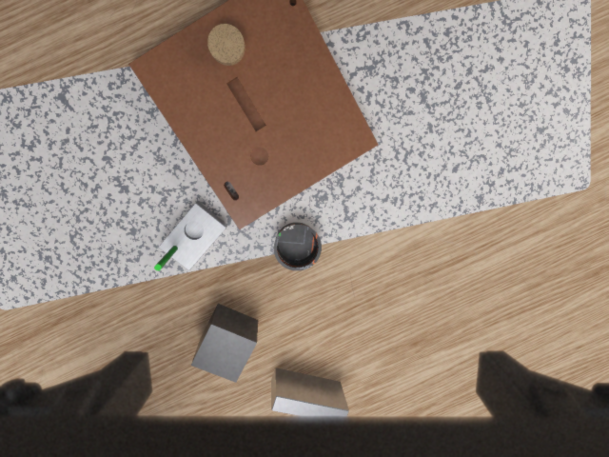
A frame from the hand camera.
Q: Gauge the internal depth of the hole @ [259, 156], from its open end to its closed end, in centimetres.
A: approx. 0.4cm
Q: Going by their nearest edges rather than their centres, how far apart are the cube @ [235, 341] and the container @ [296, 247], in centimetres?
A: approx. 7.6cm
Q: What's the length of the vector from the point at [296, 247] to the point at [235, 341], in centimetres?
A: approx. 11.7cm
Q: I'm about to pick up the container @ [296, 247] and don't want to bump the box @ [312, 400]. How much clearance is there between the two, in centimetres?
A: approx. 13.1cm
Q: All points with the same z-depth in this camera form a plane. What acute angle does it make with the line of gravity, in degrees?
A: approx. 76 deg
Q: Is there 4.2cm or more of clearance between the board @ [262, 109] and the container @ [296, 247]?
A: no
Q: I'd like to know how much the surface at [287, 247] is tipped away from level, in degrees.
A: approx. 0 deg
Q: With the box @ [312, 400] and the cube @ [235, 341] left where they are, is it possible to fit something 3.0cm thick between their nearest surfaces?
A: yes
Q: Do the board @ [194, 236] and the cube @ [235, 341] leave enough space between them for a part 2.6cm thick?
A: yes
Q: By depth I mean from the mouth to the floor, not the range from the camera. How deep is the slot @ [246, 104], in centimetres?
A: approx. 0.6cm
